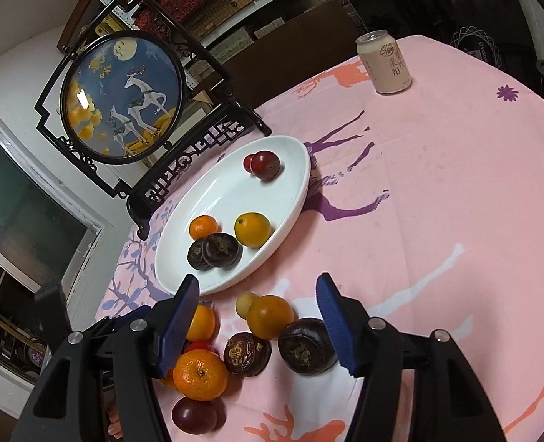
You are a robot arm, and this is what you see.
Query: Say whether the round deer screen located at (120, 94) is located less than 0.18m from the camera that shot this. Write 1 for yes and 0 for no.
Result: 0
Query: If you measured straight from the round deer screen located at (120, 94) to the can located at (383, 61) with a ruler, what would you get in metres? Use a full sentence.
Result: A string stretched from the round deer screen located at (120, 94) to the can located at (383, 61) would measure 0.493m.
Query: Looking at this photo, what's the depth of the can located at (383, 61) in metres? Use a full sentence.
Result: The distance between the lens and the can located at (383, 61) is 0.242m.
Query: whats closer to the camera the spot at pixel (218, 364) or the white plate located at (289, 182)
Use a full sentence.
Result: Checking the spot at pixel (218, 364) against the white plate located at (289, 182), the one with less depth is the spot at pixel (218, 364).
